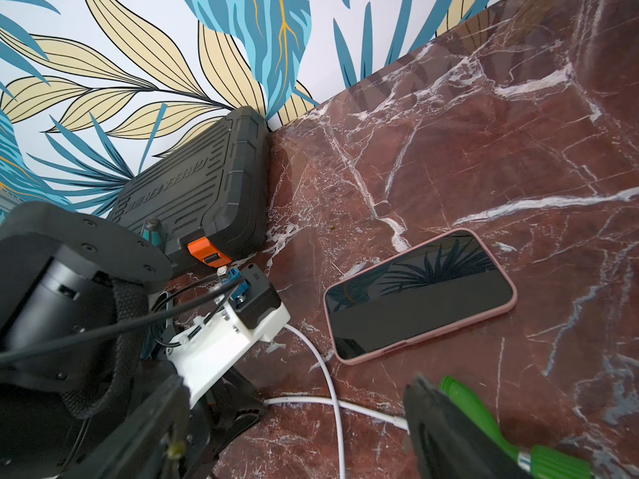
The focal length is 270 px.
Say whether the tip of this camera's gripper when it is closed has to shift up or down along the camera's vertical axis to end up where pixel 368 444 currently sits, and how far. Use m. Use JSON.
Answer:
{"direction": "down", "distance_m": 0.098}

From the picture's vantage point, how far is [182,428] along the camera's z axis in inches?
3.49

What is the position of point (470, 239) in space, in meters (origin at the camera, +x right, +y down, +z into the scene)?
(0.130, 0.000, 0.247)

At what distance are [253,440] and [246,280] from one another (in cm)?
15.3

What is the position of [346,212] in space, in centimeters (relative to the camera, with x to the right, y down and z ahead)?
(3.2, -3.2, 34.1)

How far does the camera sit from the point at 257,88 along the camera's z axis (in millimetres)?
492

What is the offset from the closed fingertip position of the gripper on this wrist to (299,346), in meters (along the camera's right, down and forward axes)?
(-0.014, 0.053, 0.183)

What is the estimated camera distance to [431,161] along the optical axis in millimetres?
322

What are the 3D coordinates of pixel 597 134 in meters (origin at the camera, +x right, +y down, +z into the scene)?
(0.241, -0.086, 0.257)

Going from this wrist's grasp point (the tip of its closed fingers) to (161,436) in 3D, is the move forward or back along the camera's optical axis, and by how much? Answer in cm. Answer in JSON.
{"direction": "back", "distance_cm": 2.0}

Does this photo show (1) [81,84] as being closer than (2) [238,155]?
No

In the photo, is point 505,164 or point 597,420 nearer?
point 597,420

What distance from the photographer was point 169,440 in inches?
3.14

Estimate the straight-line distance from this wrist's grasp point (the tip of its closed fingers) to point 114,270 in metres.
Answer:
0.09

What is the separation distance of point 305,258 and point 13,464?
0.26 m

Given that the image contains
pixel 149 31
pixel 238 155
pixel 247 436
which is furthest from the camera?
pixel 149 31

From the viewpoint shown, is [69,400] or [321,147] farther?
[321,147]

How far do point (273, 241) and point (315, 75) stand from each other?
30.9cm

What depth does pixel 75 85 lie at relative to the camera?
1.486 feet

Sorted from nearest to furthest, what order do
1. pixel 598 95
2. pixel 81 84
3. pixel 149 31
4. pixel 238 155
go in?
pixel 598 95 < pixel 238 155 < pixel 149 31 < pixel 81 84

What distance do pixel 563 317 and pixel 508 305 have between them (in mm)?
33

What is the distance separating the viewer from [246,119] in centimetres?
44.2

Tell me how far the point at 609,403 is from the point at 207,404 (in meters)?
0.25

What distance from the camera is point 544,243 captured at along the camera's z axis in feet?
0.76

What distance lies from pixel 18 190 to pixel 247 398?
82.7cm

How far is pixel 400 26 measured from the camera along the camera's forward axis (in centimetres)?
44.7

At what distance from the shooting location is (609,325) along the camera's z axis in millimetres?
193
